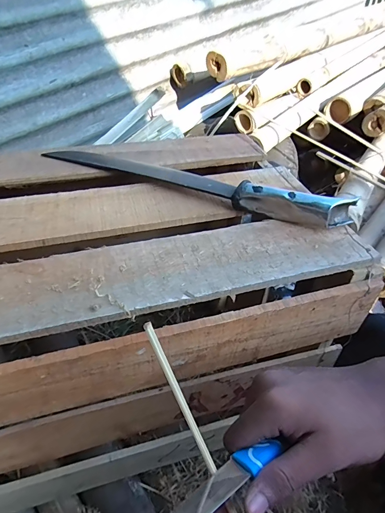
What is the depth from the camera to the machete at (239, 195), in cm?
41.7
